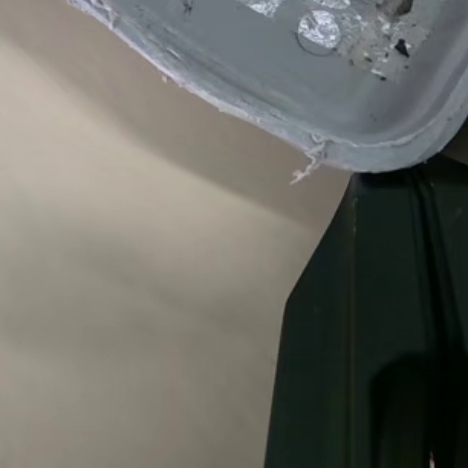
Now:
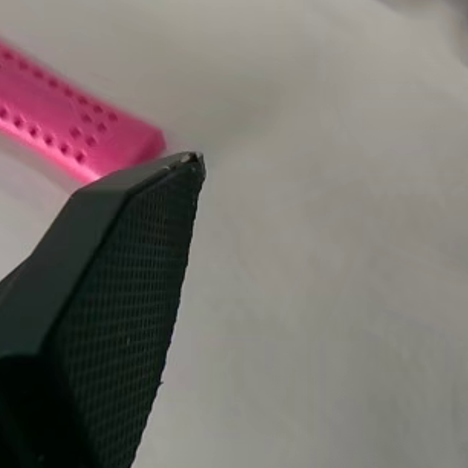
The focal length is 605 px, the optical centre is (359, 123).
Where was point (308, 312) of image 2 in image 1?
out of view
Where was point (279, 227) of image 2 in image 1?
out of view
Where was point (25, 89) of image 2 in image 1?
out of view
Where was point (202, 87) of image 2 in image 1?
out of view
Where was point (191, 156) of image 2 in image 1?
on the gripper
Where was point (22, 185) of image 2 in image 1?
out of view
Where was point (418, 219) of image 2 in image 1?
out of view
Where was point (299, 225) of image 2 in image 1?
out of view
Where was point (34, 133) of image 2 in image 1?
out of view
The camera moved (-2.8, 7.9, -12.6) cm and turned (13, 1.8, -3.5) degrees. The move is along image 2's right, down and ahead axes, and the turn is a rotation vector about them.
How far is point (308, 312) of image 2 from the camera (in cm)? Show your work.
Match in image 1: out of view, so can't triangulate
Depth ≈ 17.6 cm
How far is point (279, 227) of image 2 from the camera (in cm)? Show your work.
Match in image 1: out of view, so can't triangulate
Depth ≈ 18.3 cm
